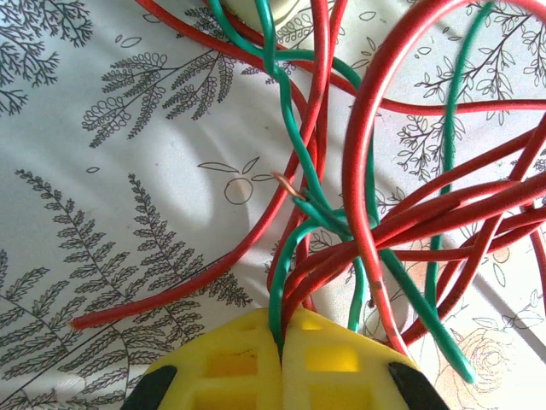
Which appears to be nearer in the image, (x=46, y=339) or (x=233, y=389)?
(x=233, y=389)

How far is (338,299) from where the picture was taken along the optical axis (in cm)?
10.1

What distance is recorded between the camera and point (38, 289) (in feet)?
0.282

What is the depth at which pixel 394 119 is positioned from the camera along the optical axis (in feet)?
0.365

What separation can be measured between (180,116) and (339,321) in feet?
0.254

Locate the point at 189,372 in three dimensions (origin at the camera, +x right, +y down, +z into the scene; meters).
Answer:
(-0.016, 0.031, 0.061)

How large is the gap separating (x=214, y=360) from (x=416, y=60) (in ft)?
0.373

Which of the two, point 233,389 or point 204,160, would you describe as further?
point 204,160

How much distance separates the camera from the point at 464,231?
112mm

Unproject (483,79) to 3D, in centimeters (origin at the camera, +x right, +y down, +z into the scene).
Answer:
(7.6, -4.6, 12.0)

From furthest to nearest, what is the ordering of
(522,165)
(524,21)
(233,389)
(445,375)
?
(524,21) → (445,375) → (522,165) → (233,389)

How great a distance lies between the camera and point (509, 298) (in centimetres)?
11.3

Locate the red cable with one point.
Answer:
(363, 145)

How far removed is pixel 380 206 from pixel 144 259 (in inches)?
2.87

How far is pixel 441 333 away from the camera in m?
0.071

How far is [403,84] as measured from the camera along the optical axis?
0.113m

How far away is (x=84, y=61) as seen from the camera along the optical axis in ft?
0.308

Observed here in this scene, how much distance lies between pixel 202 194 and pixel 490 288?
0.100 metres
